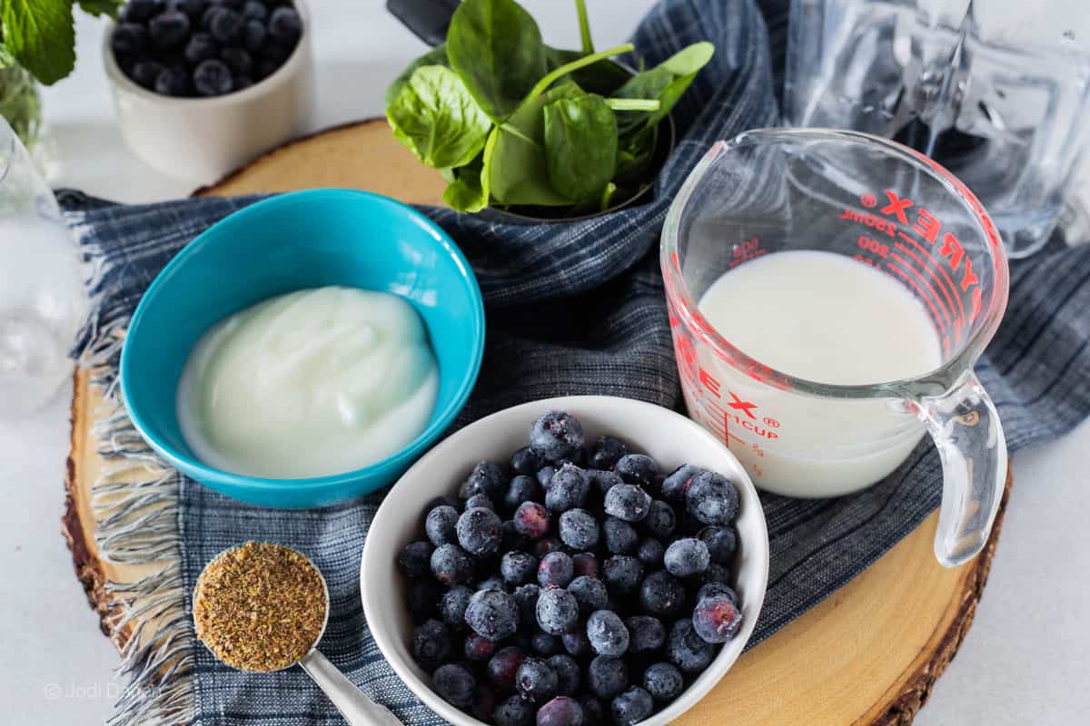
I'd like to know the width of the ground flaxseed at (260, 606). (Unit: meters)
0.038
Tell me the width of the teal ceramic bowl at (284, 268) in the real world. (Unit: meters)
0.114
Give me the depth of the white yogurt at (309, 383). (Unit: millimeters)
519
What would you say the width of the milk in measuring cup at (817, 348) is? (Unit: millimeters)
74
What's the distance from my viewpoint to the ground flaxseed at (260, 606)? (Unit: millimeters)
486
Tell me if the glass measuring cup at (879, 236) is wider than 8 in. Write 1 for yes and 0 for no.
0
